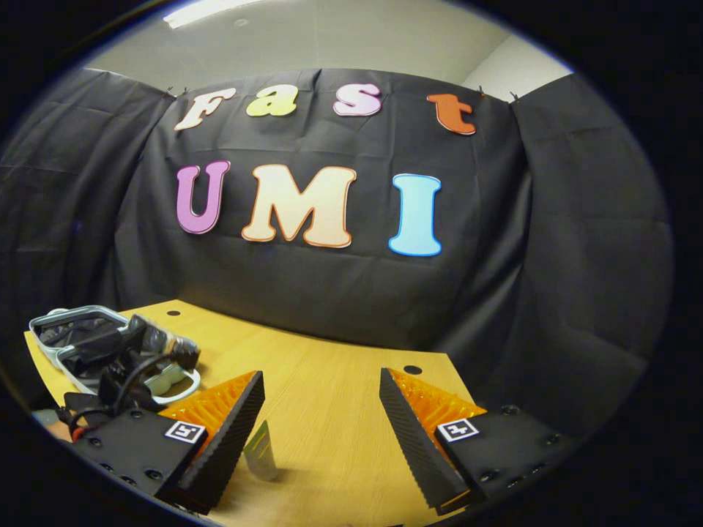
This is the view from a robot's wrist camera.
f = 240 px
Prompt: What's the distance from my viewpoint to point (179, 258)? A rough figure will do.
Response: It's roughly 741 millimeters from the lens.

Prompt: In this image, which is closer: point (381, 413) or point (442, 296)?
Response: That's point (381, 413).

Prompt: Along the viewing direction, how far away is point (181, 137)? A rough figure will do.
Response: About 731 millimeters from the camera.

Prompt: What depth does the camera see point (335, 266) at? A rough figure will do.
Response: Looks like 734 millimeters.

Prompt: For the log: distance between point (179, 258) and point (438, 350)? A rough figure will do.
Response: It's about 1058 millimeters.

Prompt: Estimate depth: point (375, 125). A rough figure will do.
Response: I'd estimate 745 millimeters.

